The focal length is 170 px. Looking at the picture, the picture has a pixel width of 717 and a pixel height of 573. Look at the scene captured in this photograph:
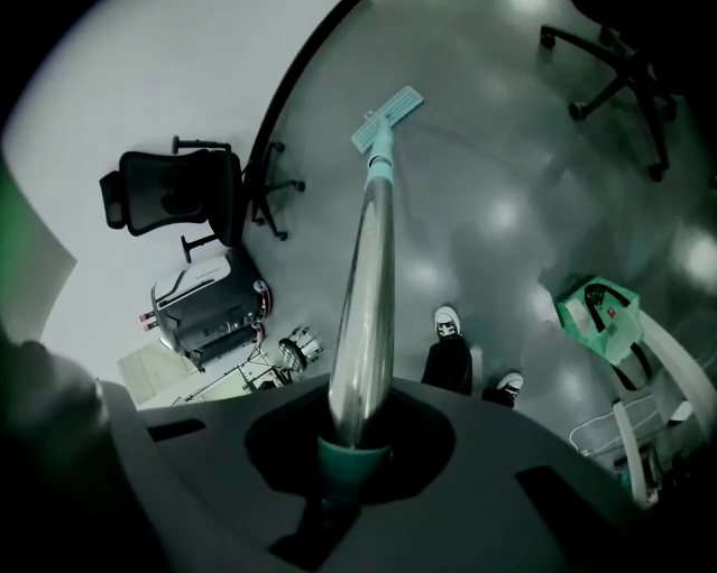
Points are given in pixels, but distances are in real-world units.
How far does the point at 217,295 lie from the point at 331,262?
1163 millimetres

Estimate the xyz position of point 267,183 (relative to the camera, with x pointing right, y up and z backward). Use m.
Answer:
(-0.700, 0.796, -1.099)

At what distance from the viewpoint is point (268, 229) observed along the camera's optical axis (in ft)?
4.154

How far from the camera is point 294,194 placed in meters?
0.978

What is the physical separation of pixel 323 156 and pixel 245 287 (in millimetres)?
1332

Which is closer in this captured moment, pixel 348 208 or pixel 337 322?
pixel 348 208

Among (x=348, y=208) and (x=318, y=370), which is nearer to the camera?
(x=348, y=208)

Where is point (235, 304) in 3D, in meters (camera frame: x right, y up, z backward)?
(-1.120, -0.162, -1.340)

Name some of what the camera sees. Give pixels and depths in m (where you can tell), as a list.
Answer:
- shiny handle [366, 292]
- white machine [205, 308]: 1.162 m

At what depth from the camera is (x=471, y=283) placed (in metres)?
0.597

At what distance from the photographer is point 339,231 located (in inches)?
34.73

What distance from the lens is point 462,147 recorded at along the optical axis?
1.480ft

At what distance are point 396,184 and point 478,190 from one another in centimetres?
32.2

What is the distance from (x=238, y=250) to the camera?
1.596m

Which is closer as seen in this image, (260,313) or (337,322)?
(337,322)

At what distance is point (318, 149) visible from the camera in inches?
30.59

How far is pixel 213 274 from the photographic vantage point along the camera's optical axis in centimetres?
130.6

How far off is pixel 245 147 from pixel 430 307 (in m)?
1.602
